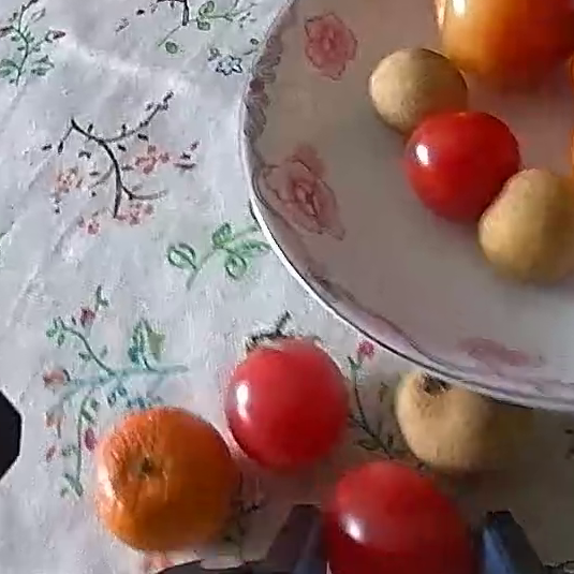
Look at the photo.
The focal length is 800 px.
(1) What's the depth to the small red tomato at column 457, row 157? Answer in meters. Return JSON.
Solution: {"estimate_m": 0.19}
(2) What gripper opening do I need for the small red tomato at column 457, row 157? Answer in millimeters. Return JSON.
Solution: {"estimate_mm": 25}
